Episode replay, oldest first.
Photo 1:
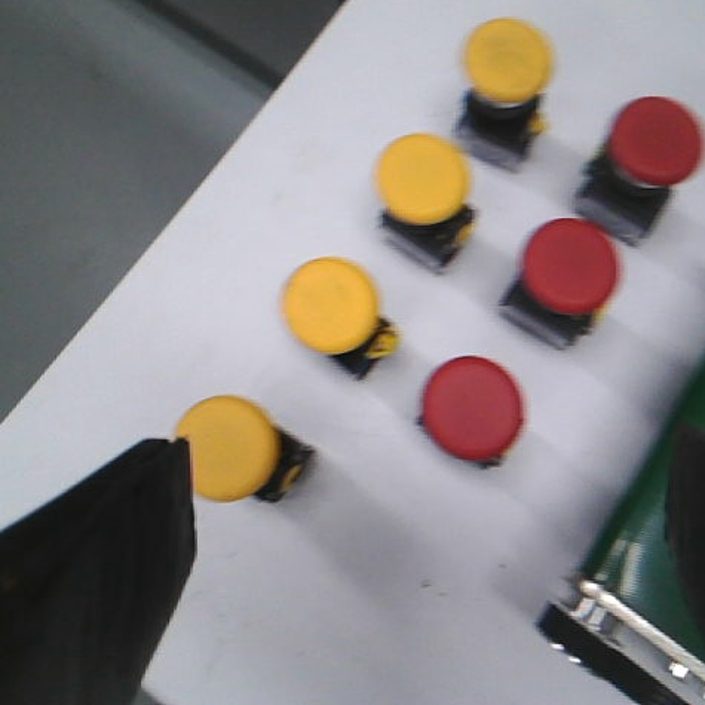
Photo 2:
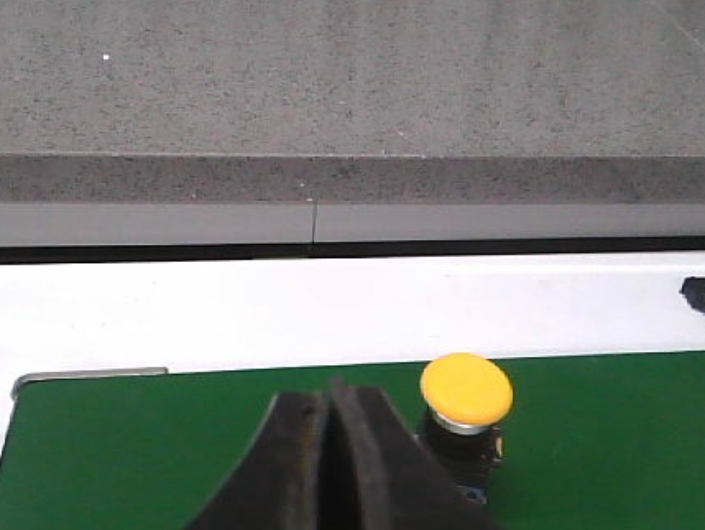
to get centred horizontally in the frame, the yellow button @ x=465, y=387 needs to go left.
